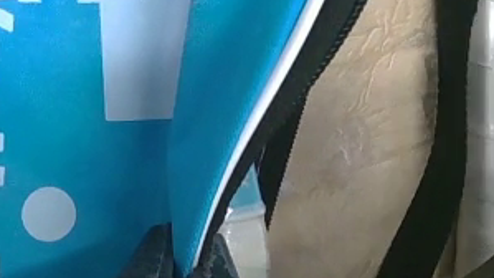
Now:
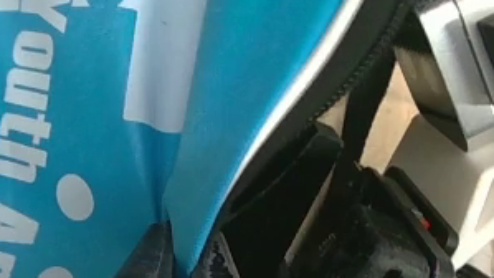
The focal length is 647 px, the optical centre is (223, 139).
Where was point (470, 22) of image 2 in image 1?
moved
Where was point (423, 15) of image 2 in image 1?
moved
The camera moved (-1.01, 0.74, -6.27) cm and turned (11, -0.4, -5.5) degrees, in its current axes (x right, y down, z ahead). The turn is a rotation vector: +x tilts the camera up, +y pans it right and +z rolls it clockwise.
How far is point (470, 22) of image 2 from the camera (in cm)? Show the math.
Match in image 1: it moved, so can't triangulate
Estimated depth ≈ 15.0 cm
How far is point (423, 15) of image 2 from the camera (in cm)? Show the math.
Match in image 1: it moved, so can't triangulate
Estimated depth ≈ 15.2 cm
